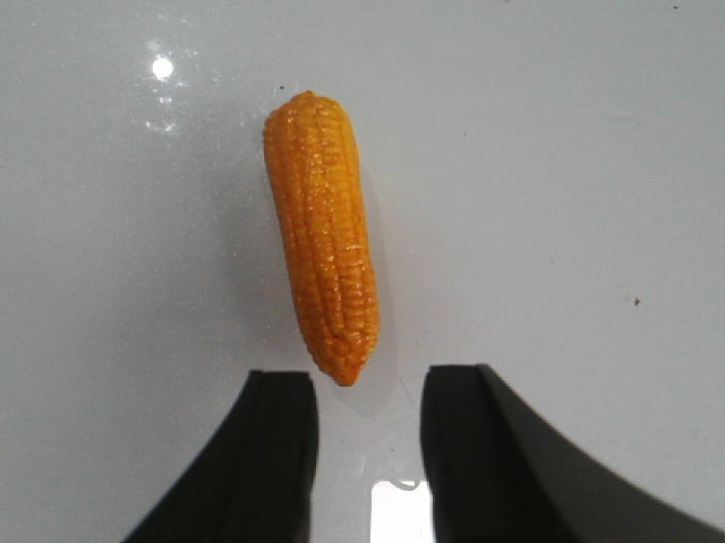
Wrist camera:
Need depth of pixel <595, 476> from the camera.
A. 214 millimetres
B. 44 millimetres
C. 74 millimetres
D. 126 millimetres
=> C. 74 millimetres
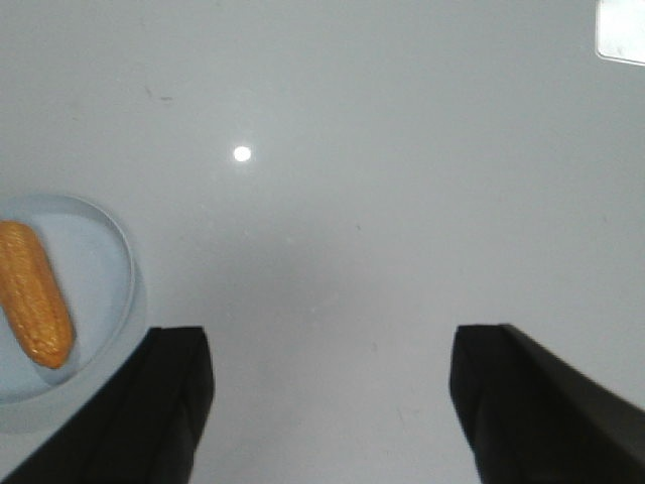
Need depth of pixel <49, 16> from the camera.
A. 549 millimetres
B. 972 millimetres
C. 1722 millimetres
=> A. 549 millimetres
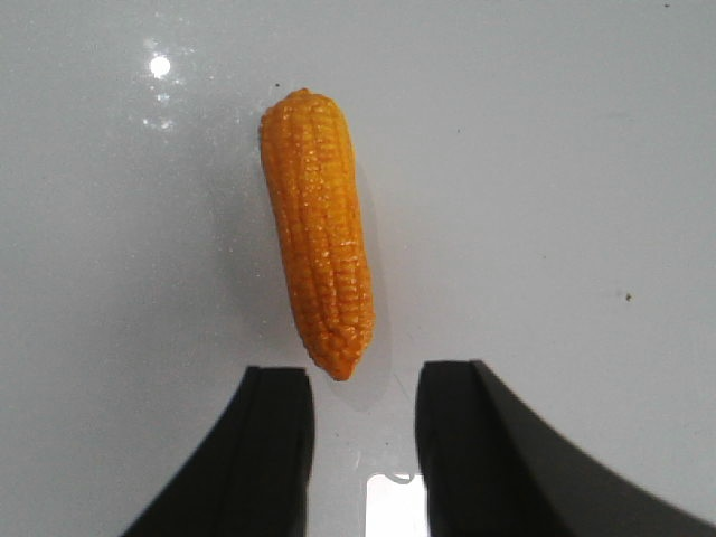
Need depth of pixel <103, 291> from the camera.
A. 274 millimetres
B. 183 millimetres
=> A. 274 millimetres
